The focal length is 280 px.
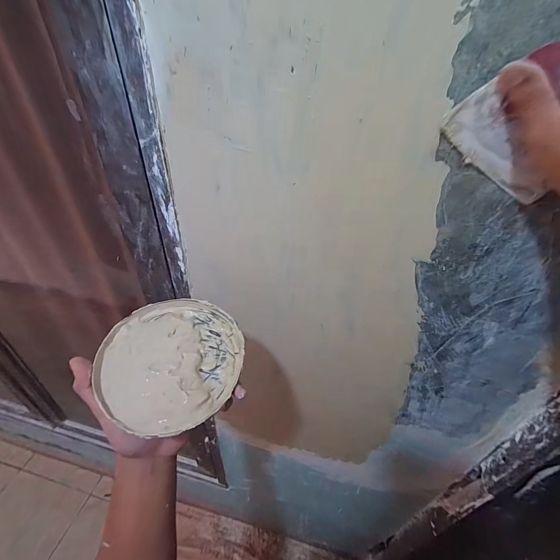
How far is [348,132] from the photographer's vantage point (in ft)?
0.918

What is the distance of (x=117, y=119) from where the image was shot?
34.0 cm

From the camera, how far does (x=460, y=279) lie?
34.0cm

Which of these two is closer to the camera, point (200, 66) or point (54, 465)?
point (200, 66)

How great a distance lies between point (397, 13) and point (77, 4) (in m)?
0.316

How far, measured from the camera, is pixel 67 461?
4.176 feet

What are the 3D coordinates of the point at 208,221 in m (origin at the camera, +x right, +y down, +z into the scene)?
(-0.096, -0.078, 0.370)

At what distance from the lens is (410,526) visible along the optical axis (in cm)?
78.7

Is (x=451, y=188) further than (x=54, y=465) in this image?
No

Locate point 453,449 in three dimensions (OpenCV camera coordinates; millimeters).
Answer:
(344, 336, 547)

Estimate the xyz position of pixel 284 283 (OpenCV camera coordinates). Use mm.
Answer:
(7, 5, 403)

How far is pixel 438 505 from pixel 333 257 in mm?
698

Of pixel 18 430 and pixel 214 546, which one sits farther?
pixel 18 430

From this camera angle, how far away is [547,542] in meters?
0.468

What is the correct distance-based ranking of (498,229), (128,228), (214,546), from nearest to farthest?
1. (498,229)
2. (128,228)
3. (214,546)

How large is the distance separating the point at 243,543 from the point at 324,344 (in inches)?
46.54

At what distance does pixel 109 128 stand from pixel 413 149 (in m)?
0.359

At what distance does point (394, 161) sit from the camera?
0.284m

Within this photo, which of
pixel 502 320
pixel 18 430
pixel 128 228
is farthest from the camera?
pixel 18 430

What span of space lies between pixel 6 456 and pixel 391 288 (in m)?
1.864

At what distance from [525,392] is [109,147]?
0.687 meters

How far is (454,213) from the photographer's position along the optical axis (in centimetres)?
29.9

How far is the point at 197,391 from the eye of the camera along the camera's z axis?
0.281 meters
